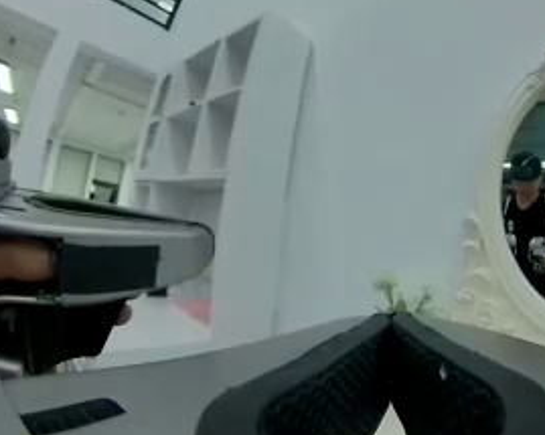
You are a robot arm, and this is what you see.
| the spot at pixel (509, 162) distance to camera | 55 centimeters |
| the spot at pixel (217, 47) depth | 132 centimeters |
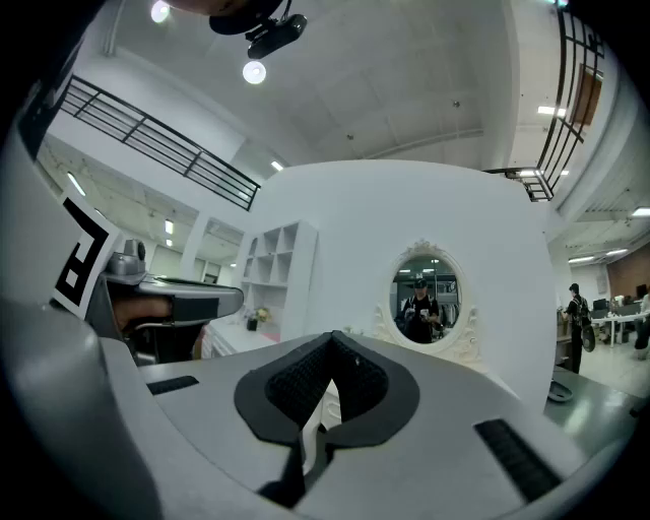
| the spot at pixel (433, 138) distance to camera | 332 centimeters |
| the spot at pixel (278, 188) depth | 263 centimeters |
